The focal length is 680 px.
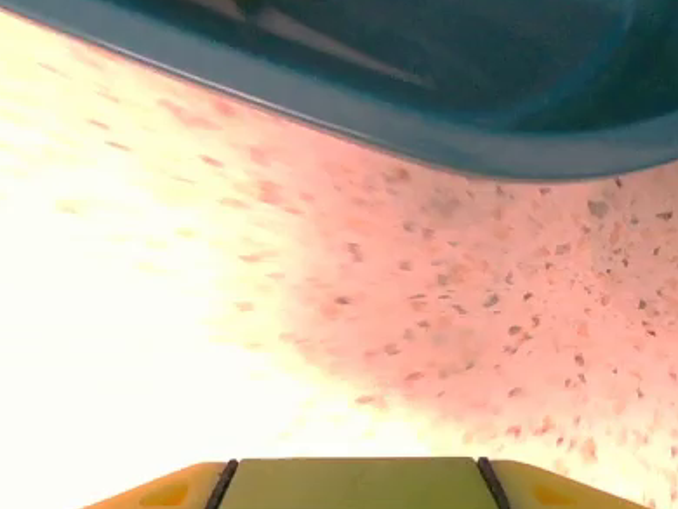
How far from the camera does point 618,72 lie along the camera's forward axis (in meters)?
0.137

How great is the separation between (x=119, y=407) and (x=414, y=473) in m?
0.087

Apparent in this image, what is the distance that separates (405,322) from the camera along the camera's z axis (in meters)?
0.146

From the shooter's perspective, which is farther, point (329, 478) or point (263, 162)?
point (263, 162)

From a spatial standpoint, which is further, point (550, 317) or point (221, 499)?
point (550, 317)

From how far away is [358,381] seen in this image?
0.147 m

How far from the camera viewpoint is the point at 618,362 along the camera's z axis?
5.71 inches

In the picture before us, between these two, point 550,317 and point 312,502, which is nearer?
point 312,502

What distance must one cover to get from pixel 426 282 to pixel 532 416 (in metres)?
0.037

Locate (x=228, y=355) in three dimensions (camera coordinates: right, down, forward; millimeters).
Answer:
(-24, 22, 148)

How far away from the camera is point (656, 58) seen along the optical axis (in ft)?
0.426

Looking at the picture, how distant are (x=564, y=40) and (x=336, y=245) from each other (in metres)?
0.064

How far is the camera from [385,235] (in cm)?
14.6

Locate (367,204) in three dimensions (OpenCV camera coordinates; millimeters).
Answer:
(6, -11, 146)

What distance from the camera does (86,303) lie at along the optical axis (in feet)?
0.488

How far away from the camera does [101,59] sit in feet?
0.487

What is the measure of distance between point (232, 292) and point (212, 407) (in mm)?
25

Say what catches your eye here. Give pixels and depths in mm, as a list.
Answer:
- dark teal container [522, 68]: 141 mm
- light green lego [357, 494]: 77 mm
